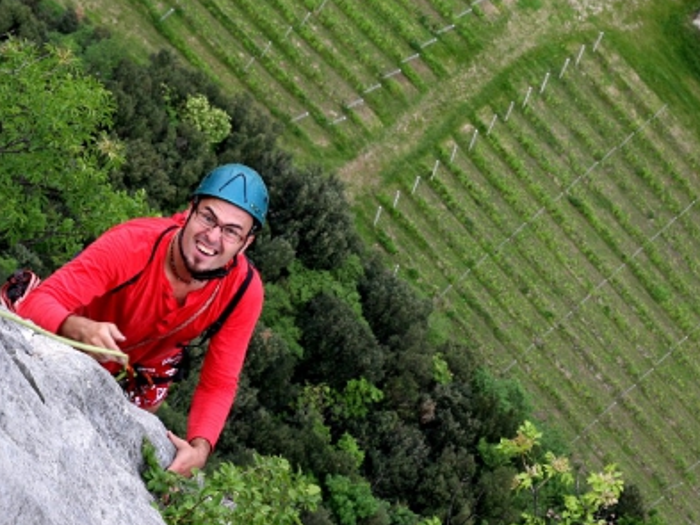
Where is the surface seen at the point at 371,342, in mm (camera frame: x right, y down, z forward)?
(629, 2374, 35816)

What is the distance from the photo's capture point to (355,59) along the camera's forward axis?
46032 millimetres

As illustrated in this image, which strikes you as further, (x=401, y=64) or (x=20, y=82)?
(x=401, y=64)

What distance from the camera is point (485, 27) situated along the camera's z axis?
161 feet

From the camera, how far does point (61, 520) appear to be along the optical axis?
401 inches

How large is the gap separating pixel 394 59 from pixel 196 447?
3522 centimetres

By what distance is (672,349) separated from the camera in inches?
1788

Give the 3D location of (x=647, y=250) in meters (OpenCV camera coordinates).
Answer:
(11.46, -0.48, 46.87)

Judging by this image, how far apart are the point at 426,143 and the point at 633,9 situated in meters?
12.8

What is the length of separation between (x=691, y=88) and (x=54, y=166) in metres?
31.9

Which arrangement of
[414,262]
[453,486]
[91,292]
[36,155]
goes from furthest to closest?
[414,262], [453,486], [36,155], [91,292]

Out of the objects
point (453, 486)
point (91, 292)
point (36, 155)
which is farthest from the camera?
point (453, 486)

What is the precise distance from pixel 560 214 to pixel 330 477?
19280 millimetres

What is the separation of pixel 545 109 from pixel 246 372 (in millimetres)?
20856

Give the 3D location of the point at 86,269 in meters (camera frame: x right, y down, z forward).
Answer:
(-2.59, 0.07, 11.78)

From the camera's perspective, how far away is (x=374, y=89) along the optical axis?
150 feet

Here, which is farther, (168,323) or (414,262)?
(414,262)

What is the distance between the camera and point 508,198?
45.4 meters

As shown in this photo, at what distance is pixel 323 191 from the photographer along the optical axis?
38592 millimetres

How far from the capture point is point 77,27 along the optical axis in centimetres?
3959

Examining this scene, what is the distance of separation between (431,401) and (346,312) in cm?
366

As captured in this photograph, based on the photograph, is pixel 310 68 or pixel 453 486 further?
pixel 310 68

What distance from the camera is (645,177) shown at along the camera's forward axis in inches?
1901
